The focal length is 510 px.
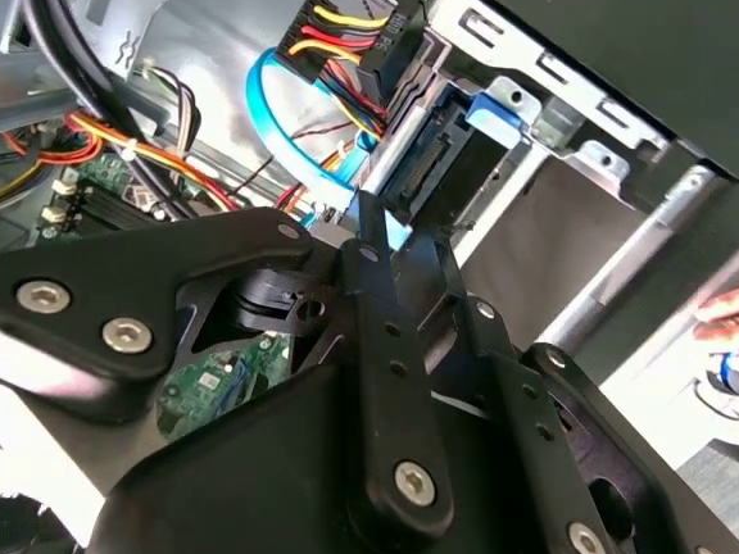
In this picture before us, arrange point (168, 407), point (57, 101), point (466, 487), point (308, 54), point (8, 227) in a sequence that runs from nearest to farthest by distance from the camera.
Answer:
1. point (466, 487)
2. point (308, 54)
3. point (57, 101)
4. point (8, 227)
5. point (168, 407)

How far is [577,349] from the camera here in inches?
6.75

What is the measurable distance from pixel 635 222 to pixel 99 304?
0.16 meters

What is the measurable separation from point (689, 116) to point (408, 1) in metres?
0.08

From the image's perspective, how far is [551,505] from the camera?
7.0 cm

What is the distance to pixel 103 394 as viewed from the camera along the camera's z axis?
0.06 meters

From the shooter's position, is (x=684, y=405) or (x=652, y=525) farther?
(x=684, y=405)

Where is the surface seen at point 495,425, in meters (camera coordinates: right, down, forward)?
(0.022, 0.025, 0.088)

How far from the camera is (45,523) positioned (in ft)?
1.04

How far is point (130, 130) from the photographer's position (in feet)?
0.70

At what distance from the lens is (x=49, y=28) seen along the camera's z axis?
175 mm

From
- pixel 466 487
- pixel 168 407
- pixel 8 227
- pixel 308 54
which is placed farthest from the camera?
pixel 168 407

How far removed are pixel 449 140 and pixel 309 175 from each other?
4.6 centimetres

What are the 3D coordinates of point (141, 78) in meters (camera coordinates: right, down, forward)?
(-0.133, -0.116, 0.290)

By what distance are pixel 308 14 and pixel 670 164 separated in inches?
4.55

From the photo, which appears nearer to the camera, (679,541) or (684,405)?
(679,541)

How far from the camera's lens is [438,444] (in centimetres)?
7.2

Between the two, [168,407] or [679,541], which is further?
[168,407]

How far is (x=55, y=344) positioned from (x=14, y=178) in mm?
311

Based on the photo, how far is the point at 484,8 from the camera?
0.13m

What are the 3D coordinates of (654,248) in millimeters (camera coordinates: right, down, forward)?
(89, -9, 160)

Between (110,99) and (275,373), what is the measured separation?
219 millimetres

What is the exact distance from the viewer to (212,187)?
0.24 metres
